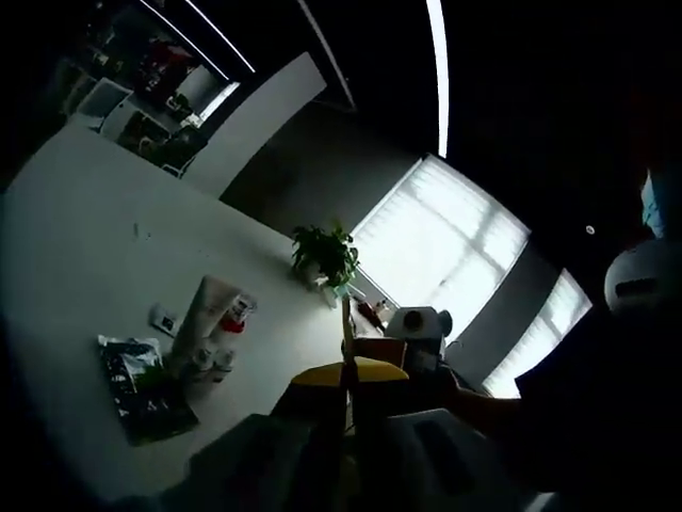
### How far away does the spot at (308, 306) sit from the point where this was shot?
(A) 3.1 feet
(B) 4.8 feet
A

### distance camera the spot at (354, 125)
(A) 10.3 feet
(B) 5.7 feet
A

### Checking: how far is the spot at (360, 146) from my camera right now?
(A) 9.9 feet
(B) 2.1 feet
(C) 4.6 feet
A

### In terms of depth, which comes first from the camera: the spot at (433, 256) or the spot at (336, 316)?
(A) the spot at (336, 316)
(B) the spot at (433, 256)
A

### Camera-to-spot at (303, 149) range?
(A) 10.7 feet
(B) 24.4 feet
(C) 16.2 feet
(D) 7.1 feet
A

